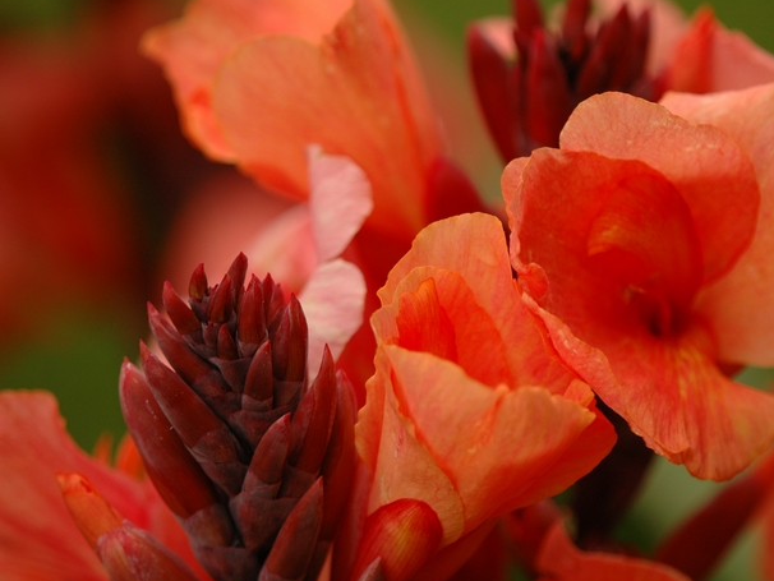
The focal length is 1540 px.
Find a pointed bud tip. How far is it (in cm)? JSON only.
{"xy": [87, 507], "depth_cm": 31.4}
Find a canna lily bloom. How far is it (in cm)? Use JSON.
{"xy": [466, 399], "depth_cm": 27.5}
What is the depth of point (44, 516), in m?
0.333
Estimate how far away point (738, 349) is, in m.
0.321
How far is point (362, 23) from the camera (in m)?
0.345
